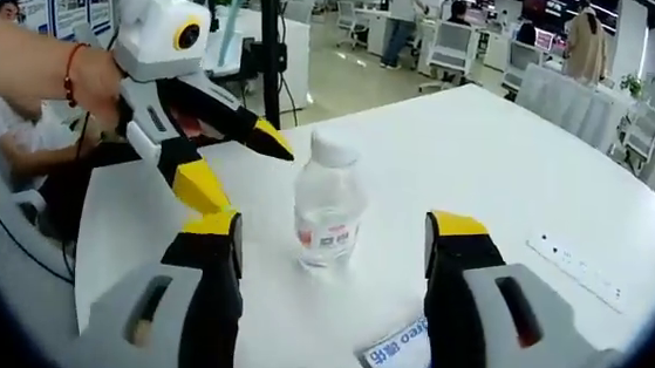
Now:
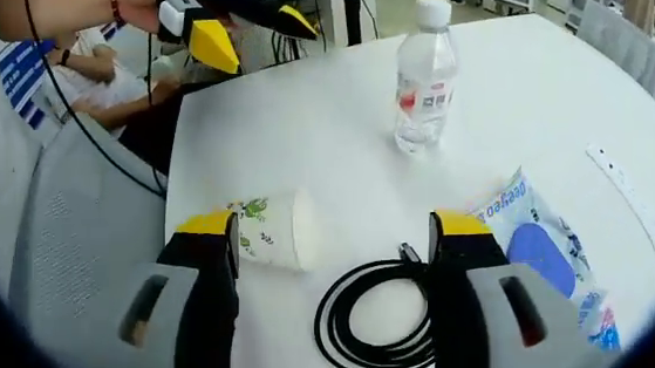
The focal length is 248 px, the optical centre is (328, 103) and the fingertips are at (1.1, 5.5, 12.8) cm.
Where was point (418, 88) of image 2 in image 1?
[315, 229]
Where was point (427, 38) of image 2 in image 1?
[328, 173]
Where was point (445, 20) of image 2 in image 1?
[350, 157]
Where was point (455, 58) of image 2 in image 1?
[360, 194]
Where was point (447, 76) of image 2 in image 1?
[349, 218]
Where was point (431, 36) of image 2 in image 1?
[334, 172]
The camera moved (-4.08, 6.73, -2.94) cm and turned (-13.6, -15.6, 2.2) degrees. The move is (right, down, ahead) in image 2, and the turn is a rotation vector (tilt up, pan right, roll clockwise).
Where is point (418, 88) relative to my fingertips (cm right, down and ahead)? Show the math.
Match in image 1: (315, 229)
Lens distortion: too large to triangulate
Depth by eye: about 21.7 cm
Right of the camera: about 8.3 cm
Down from the camera: about -1.3 cm
From the fingertips = (right, down, depth) - fingertips = (8.3, -1.3, 21.7) - (1.1, 5.5, 12.8) = (7.2, -6.8, 8.9) cm
Between the fingers? no
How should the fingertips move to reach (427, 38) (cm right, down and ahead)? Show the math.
Match in image 1: (328, 173)
Lens distortion: too large to triangulate
Depth by eye: about 19.8 cm
Right of the camera: about 8.5 cm
Down from the camera: about -5.7 cm
From the fingertips = (right, down, depth) - fingertips = (8.5, -5.7, 19.8) - (1.1, 5.5, 12.8) = (7.4, -11.2, 7.0) cm
Between the fingers? no
